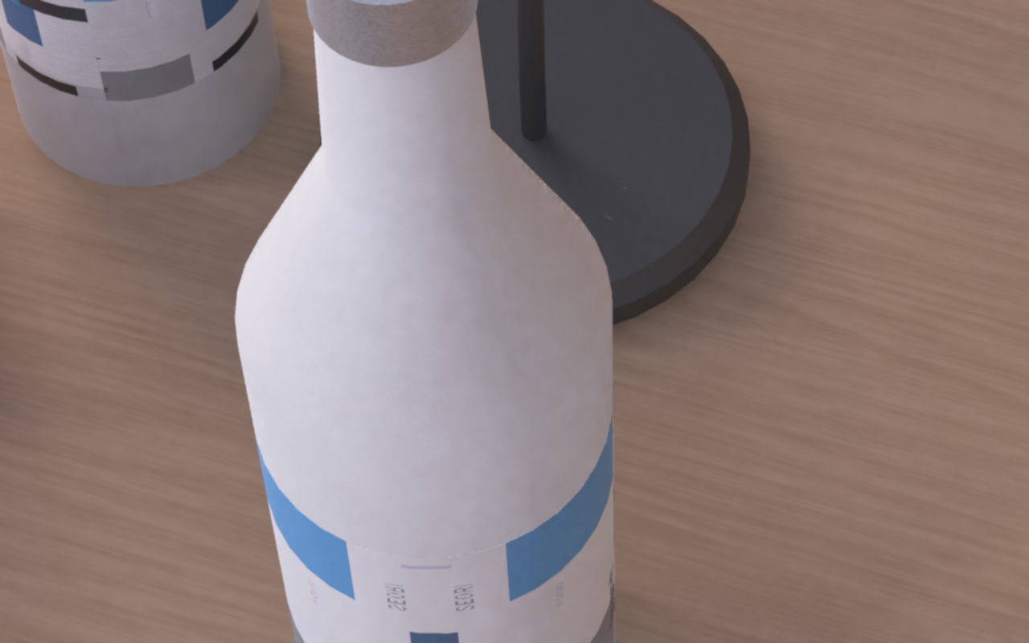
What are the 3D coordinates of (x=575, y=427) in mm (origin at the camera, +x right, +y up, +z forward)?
(12, -21, 623)

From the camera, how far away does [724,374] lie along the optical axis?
0.836m

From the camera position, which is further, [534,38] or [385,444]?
[534,38]

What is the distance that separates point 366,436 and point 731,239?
273 mm

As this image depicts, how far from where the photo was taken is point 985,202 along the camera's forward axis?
2.833 ft

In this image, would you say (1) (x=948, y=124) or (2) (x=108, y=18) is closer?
(2) (x=108, y=18)

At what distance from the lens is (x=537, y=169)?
852 mm

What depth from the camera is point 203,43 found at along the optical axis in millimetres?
834

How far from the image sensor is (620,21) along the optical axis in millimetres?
879

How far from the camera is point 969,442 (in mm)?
822

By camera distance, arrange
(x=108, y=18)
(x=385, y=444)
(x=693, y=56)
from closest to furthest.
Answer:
(x=385, y=444) → (x=108, y=18) → (x=693, y=56)

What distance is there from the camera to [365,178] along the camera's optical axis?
22.32 inches

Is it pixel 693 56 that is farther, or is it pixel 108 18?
pixel 693 56

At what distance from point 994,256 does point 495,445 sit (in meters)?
0.284

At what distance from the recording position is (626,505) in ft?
2.673

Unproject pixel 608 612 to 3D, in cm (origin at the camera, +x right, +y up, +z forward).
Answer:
(2.1, -6.7, 71.5)

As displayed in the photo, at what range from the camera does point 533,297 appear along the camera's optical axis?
598 mm

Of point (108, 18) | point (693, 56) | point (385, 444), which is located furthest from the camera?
point (693, 56)

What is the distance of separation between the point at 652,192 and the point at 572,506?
21.4cm

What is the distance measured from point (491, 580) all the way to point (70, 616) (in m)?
0.189

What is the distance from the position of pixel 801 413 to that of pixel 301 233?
0.869 ft

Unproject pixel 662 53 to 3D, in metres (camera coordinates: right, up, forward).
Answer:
(0.041, 0.075, 0.873)

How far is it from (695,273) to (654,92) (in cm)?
5.6
